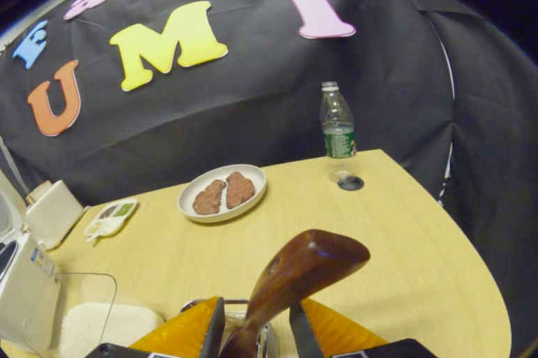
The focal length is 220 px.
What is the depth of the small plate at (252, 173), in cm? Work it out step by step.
Physical span ≈ 20.4 cm
Edge pixels: (180, 209), (265, 178)
Span in the image = √((265 − 180)² + (209 − 178)²) = 90 px
Distance from the camera = focal length × physical span / span in the image = 220 × 20.4 / 90 = 49.9 cm
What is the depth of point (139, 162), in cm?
67.5
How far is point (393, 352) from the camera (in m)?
0.06
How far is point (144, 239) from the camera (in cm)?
44.1
